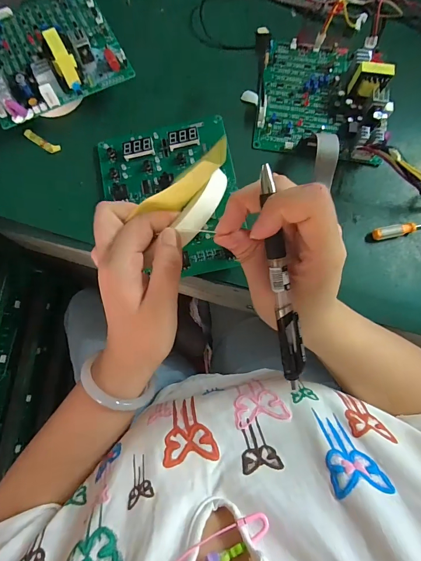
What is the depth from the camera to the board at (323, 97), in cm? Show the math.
Edge pixels: (255, 103), (393, 103)
Real size across the view ≈ 18.7 cm
Size in the image = 393 − 255 = 138 px
Focal length ≈ 330 px
Distance from the camera = focal length × real size ÷ size in the image = 330 × 18.7 ÷ 138 = 44.7 cm
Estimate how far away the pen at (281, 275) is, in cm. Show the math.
Edge pixels: (264, 164), (297, 387)
Real size across the view ≈ 14.0 cm
Size in the image = √((297 − 264)² + (387 − 164)²) = 225 px
Distance from the camera = focal length × real size ÷ size in the image = 330 × 14.0 ÷ 225 = 20.5 cm
